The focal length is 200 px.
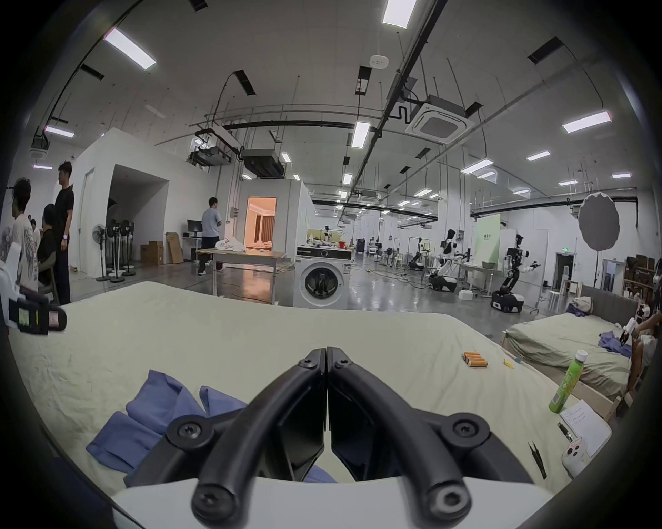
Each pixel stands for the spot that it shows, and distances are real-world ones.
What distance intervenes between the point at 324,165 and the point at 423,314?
900.8cm

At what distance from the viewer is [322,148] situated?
7.86 metres

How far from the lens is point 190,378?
0.35 m

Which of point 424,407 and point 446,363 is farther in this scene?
point 446,363

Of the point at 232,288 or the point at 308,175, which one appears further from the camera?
the point at 308,175

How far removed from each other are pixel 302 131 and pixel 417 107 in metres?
5.51

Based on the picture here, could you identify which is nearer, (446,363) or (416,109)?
(446,363)

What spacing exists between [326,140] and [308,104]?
8.690 feet

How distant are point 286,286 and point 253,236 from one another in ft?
14.84

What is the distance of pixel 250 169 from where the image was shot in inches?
223.70

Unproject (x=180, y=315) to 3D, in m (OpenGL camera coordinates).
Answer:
(-0.646, -0.216, -0.662)

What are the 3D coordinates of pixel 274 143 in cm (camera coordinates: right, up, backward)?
(-247.3, 533.9, -728.5)

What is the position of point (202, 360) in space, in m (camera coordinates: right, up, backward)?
(-0.362, -0.269, -0.433)

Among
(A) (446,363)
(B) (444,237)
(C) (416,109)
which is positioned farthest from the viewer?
(B) (444,237)

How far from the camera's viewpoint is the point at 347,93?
4.20 m

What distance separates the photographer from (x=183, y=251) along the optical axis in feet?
16.40

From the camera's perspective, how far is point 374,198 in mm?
8145

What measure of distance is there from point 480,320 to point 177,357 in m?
3.50

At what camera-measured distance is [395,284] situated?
503.1 cm

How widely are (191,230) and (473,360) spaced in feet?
21.52

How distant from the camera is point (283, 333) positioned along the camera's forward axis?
69.0 cm

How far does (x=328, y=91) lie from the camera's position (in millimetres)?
4185

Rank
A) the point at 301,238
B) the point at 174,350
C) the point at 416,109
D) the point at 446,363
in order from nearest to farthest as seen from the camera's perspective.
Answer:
the point at 174,350 < the point at 446,363 < the point at 416,109 < the point at 301,238
